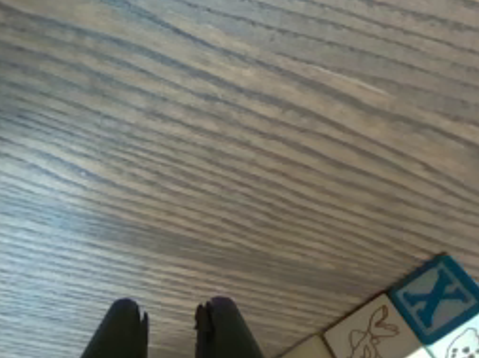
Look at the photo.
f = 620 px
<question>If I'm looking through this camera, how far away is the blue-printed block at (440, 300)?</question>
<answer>23.5 centimetres</answer>
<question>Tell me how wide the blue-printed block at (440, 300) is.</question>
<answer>2.8 centimetres</answer>
